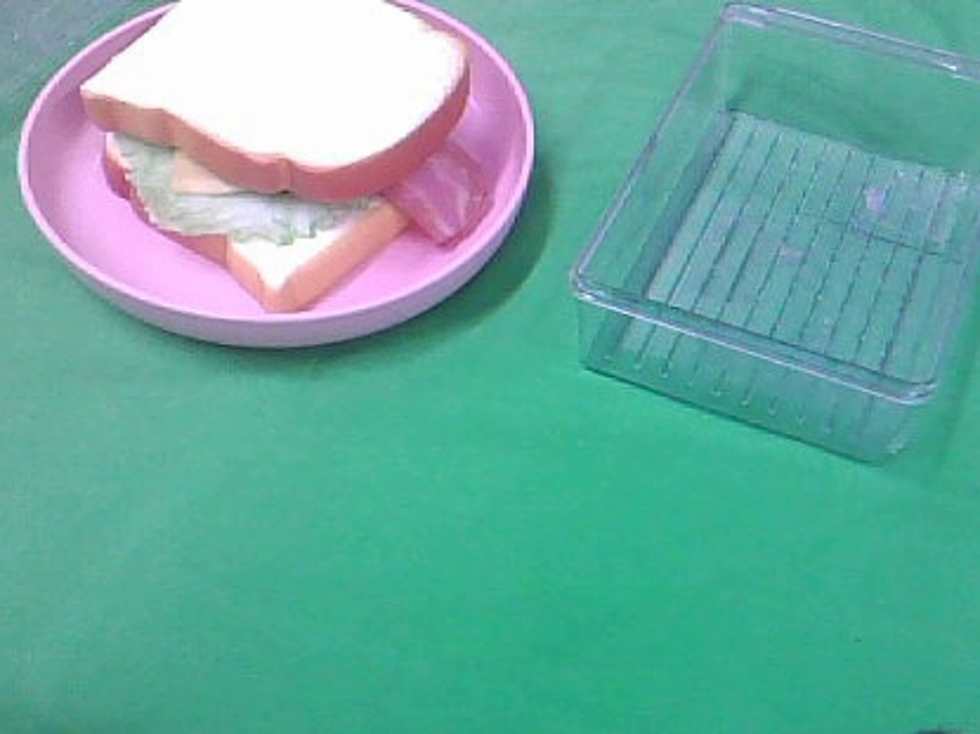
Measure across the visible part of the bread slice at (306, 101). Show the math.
Real size ~ 14.9 cm
Edge pixels: (83, 101), (466, 101)
Size in the image = 466 - 83 = 383 px
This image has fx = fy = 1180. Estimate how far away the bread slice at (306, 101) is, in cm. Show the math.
Depth = focal length * real size / size in the image = 1180 * 14.9 / 383 = 45.9 cm
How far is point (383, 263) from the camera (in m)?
0.48
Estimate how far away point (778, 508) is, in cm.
42.0
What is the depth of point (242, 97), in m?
0.46
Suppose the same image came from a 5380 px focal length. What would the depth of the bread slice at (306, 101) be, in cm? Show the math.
Depth = focal length * real size / size in the image = 5380 * 14.9 / 383 = 209.3 cm
